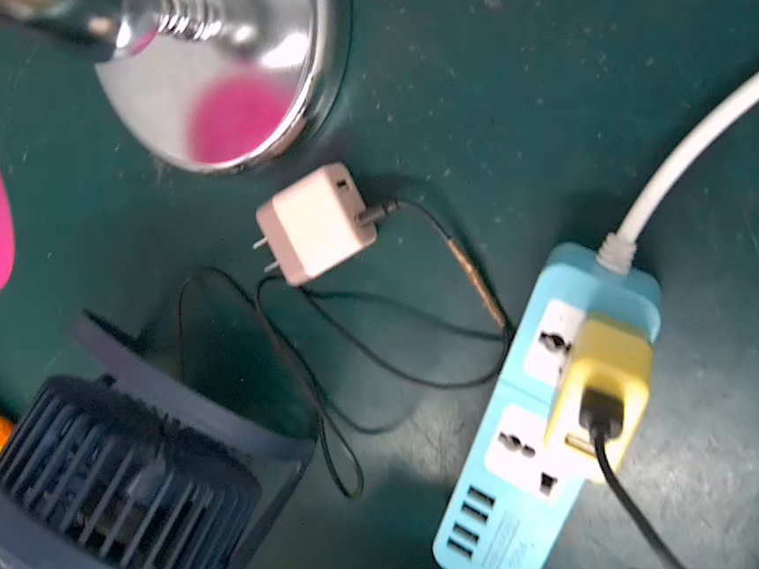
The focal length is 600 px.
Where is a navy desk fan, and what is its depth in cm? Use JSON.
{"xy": [119, 483], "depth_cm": 27.6}
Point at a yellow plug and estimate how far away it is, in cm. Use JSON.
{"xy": [609, 365], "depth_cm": 19.9}
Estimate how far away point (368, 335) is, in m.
0.314
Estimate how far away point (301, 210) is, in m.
0.277
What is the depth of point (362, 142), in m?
0.290
